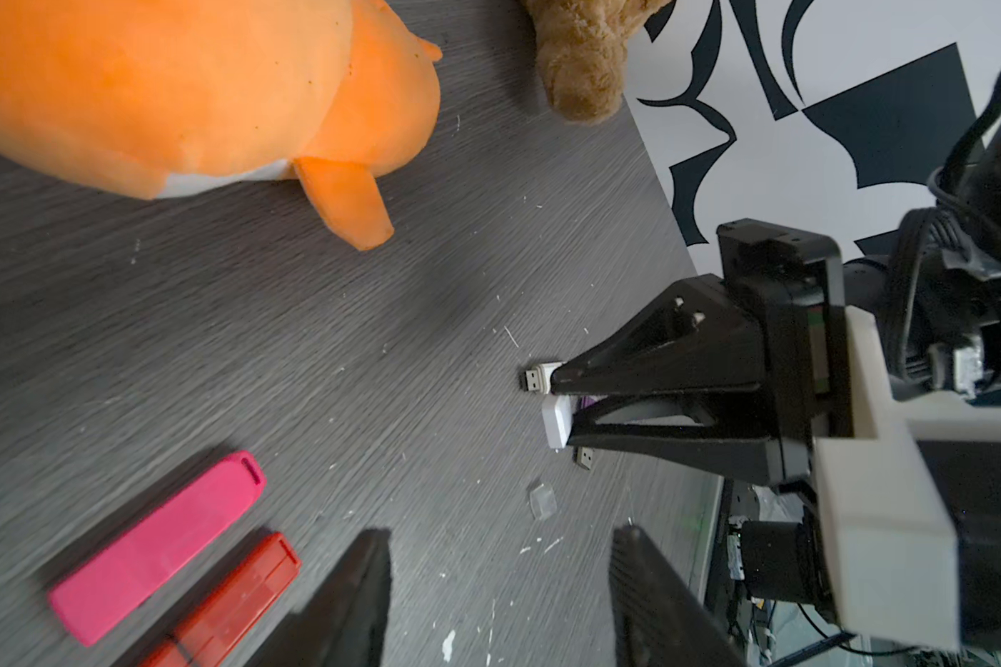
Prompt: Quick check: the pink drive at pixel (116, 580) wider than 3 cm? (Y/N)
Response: N.

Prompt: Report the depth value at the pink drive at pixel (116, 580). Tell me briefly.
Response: The pink drive at pixel (116, 580) sits 13.5 cm from the camera.

